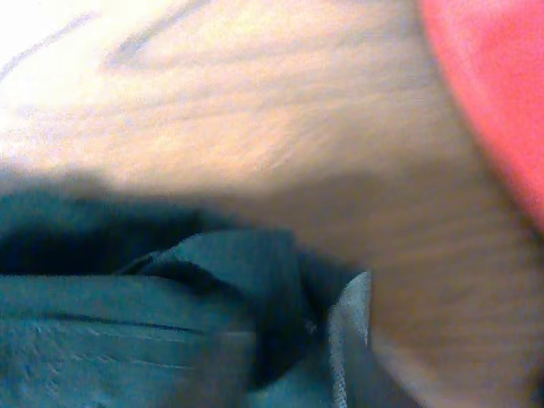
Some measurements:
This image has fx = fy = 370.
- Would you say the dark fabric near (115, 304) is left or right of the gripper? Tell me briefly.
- Going by the photo, left.
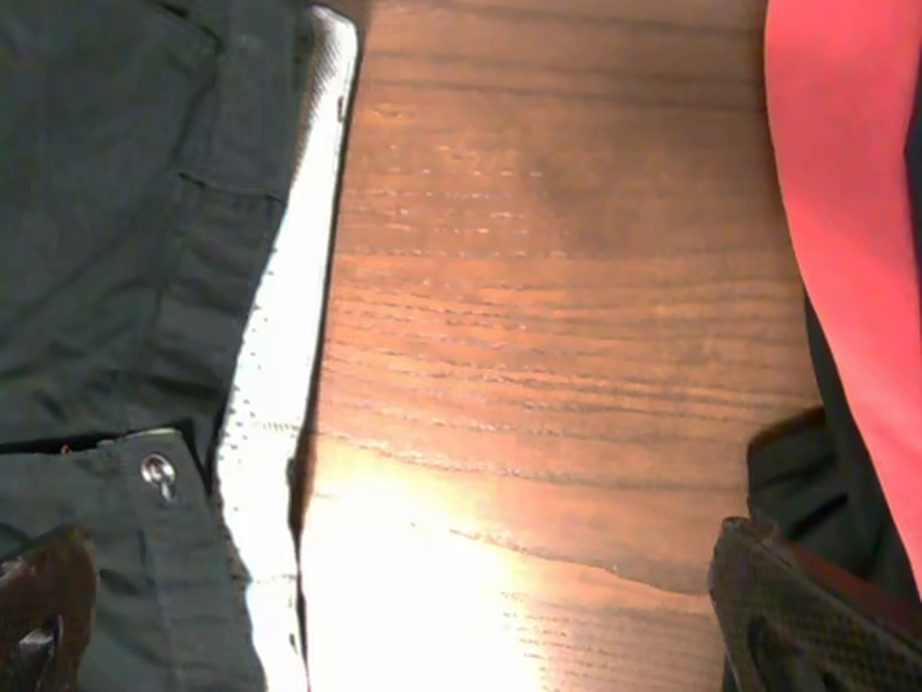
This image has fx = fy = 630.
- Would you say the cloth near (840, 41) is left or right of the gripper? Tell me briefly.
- Going by the photo, right.
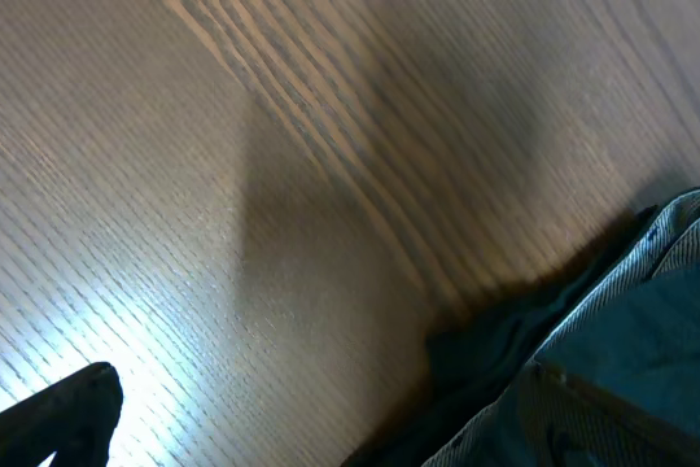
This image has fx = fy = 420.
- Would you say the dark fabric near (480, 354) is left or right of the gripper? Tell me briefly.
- Going by the photo, right.
